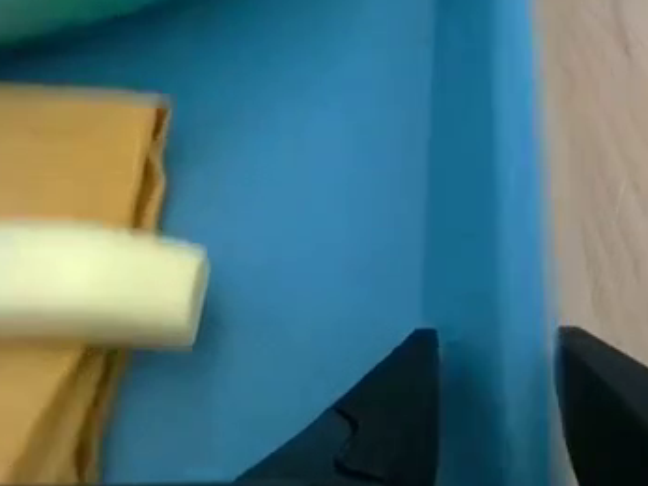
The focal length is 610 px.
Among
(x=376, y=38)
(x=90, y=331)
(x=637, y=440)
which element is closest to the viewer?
(x=637, y=440)

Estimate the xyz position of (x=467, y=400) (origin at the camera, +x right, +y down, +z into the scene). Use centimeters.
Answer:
(2.4, 2.7, 10.0)

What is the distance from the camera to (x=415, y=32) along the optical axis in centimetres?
16.8

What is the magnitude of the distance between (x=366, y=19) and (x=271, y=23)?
26 millimetres

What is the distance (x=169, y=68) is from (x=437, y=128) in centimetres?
6.8

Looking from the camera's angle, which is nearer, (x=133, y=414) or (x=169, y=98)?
(x=133, y=414)

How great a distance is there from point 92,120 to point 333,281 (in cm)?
6.0

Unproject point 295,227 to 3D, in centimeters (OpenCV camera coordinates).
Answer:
(-0.6, -0.4, 13.9)

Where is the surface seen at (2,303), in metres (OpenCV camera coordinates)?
(-0.051, 0.010, 0.109)

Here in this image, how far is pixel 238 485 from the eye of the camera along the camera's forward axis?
3.8cm

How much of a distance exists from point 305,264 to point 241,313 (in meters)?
0.017

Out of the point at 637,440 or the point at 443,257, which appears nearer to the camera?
the point at 637,440

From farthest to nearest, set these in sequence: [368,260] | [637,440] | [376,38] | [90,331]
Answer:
[376,38], [368,260], [90,331], [637,440]

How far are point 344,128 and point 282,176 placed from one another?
2.1 centimetres

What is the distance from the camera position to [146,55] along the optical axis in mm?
158

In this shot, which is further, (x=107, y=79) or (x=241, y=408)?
(x=107, y=79)

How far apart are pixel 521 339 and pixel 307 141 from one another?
7.7 cm

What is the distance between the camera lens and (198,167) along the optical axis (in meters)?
0.145

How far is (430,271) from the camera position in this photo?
0.427 ft

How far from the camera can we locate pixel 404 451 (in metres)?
0.067

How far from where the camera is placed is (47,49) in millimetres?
157

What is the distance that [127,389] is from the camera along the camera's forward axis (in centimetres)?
12.2

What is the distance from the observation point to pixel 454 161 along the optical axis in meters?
0.133
